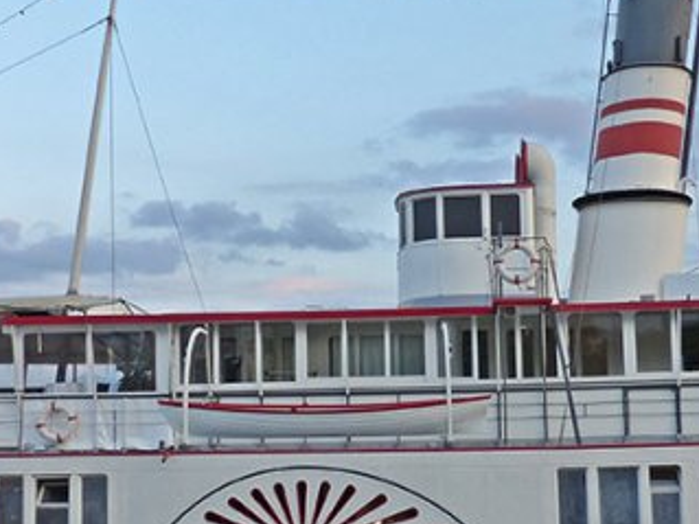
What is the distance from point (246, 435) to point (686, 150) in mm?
11581

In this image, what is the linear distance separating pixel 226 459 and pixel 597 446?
549 cm

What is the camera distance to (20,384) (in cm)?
2038

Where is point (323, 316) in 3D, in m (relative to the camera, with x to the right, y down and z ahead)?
(-0.43, 0.91, 20.17)

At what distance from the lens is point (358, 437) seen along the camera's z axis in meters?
18.7

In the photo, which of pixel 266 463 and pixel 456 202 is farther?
pixel 456 202

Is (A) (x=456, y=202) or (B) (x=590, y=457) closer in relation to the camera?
(B) (x=590, y=457)

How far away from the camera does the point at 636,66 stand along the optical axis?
24554 millimetres

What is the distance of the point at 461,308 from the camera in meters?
20.2

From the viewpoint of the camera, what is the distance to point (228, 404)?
18.8m

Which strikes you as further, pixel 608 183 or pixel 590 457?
pixel 608 183

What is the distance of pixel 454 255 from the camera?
896 inches

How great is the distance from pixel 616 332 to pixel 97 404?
8637 millimetres

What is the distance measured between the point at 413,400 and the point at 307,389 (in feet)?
5.85

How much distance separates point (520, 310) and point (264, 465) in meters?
5.07

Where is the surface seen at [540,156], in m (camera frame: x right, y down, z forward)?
(3.67, -2.00, 24.00)

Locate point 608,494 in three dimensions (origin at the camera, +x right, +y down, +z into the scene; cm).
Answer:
(382, 344, 1803)

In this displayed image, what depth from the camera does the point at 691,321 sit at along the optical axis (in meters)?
20.4

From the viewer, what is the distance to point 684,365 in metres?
20.4

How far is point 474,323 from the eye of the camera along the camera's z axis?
20477 mm

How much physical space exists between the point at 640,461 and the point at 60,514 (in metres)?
8.81
